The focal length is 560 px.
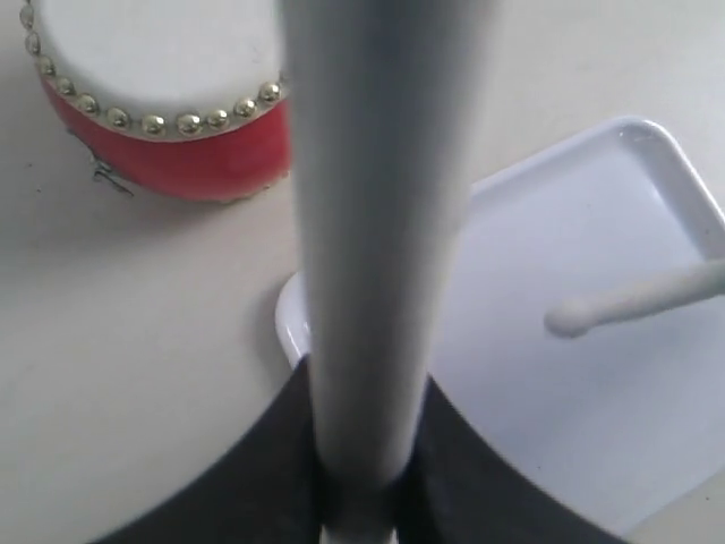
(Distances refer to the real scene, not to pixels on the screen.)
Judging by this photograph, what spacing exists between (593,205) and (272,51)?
0.21 meters

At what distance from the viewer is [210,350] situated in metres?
0.31

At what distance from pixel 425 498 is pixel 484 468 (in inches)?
0.40

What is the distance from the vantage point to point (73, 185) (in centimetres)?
32.2

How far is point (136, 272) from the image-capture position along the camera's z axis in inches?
12.32

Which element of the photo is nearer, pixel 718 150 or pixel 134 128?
pixel 134 128

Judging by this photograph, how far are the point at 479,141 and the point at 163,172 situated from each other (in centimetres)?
18.9

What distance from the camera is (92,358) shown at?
0.988 ft

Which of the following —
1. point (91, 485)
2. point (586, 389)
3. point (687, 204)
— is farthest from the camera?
point (687, 204)

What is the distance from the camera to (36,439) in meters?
0.29

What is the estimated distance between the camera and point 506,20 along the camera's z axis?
0.37m

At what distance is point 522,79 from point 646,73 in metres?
0.08

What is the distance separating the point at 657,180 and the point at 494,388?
0.536ft

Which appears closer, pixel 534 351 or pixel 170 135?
pixel 170 135

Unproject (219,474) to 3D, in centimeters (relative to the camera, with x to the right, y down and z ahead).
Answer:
(-1.8, 2.9, 7.2)

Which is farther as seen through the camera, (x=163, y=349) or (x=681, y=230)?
(x=681, y=230)

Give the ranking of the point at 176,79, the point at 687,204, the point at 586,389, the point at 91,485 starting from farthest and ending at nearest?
the point at 687,204, the point at 586,389, the point at 91,485, the point at 176,79

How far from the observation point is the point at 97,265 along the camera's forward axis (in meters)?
0.31

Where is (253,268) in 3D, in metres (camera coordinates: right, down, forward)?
(-0.061, 0.012, 0.318)

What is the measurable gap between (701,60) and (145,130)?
0.35 metres

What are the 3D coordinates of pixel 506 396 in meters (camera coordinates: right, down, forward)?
(0.081, 0.083, 0.310)

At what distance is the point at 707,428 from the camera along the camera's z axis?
31.3 centimetres

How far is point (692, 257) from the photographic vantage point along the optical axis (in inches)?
13.17
